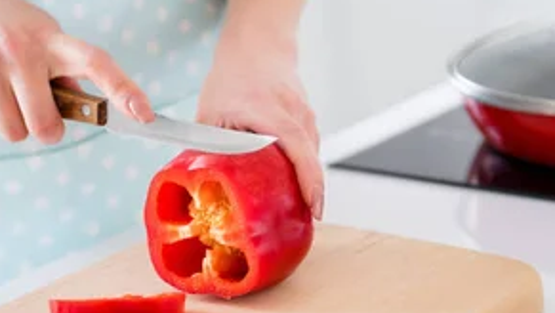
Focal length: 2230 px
1. What distance separates the kitchen knife from the camera? No need to be exact.
1.3 meters
